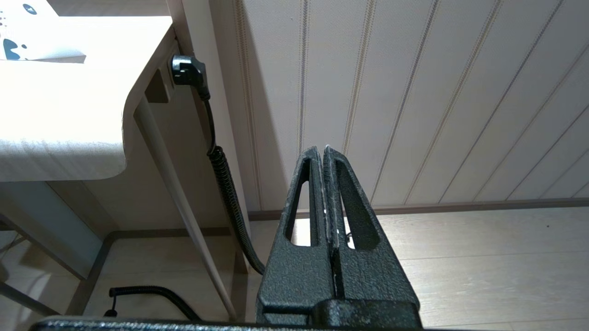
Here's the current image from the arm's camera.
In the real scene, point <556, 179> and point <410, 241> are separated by 64.8 centimeters, point to point.
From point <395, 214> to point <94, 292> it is 130.5 centimeters.
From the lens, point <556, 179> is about 119.8 centimeters away.
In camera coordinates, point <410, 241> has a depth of 126.5 centimeters.
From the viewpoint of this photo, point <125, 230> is 126.8 centimeters away.
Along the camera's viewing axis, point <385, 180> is 111.9 centimeters out.
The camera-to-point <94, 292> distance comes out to 115.6 centimeters.
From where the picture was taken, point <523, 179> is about 118.2 centimeters away.
